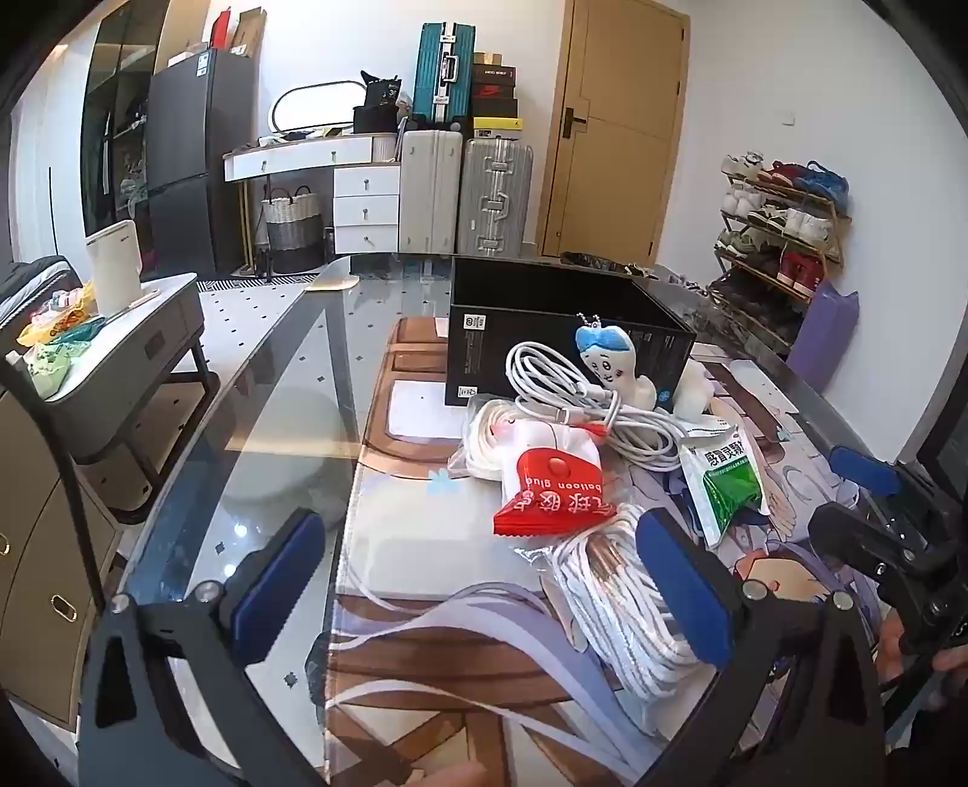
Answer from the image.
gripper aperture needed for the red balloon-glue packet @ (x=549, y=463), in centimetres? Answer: 4.8 centimetres
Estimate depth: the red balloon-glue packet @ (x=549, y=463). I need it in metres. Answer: 0.170 metres
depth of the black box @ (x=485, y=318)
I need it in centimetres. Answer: 21.9 centimetres
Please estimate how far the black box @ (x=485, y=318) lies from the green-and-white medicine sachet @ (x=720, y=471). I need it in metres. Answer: 0.174 metres
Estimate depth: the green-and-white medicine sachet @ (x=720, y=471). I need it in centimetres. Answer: 19.1 centimetres
